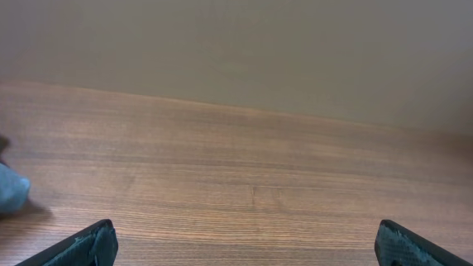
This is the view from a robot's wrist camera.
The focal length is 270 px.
Left or right: where is the grey cloth at pixel (6, 187) relative to the jaws?
Answer:
left
Is the gripper going to be short of the grey cloth at pixel (6, 187) even after moving 20 cm in the direction it points?
Answer:
No
